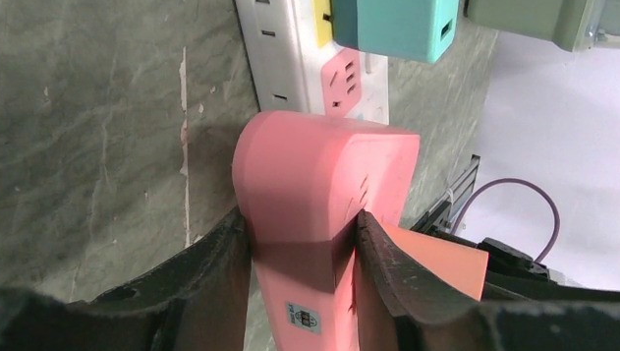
Along the camera's viewing axis, the spot at pixel [386, 328] is 6.8 centimetres out.
Of the two, the spot at pixel [483, 117] and the spot at pixel [188, 51], the farther is the spot at pixel [483, 117].
From the lens, the spot at pixel [397, 138] is about 16.1 centimetres away.
